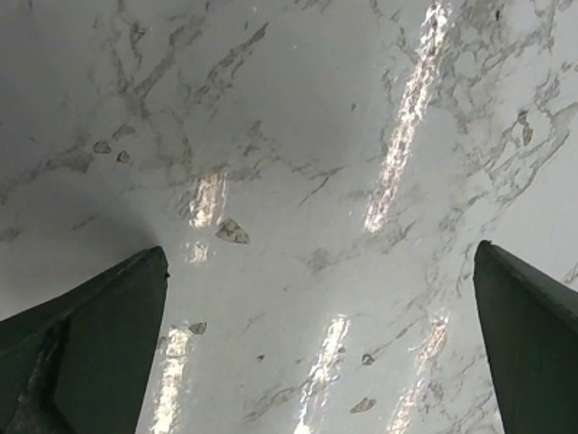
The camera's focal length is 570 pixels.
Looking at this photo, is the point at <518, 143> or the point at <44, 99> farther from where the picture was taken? point at <518, 143>
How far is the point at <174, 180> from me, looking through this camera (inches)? 5.8
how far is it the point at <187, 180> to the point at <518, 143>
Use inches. 4.3
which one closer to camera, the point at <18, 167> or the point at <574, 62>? point at <18, 167>
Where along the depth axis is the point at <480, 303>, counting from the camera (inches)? 5.6
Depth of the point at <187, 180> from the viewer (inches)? 5.8
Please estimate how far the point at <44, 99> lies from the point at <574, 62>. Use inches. 6.2
